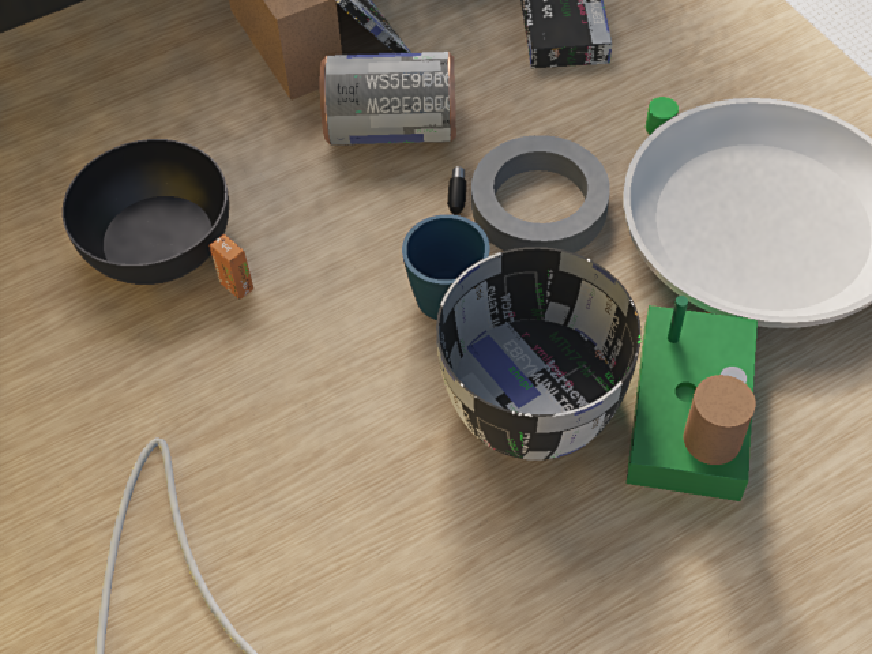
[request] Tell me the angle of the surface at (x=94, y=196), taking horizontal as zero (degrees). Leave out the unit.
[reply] 67
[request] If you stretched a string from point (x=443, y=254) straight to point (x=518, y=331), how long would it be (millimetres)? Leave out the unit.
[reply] 87
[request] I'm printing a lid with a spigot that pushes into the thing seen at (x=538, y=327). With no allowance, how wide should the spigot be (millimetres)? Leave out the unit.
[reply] 137
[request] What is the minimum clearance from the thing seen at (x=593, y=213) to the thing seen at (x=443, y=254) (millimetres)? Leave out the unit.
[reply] 33
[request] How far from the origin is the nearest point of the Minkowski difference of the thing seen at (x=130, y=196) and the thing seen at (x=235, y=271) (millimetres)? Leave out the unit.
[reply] 6
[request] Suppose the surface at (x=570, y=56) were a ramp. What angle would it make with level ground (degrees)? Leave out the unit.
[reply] 90
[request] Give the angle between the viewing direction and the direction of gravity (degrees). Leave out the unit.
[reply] 34
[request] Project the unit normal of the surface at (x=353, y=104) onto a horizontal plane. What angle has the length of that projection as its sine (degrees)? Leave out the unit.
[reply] 50
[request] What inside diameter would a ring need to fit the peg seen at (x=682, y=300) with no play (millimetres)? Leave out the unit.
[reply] 9
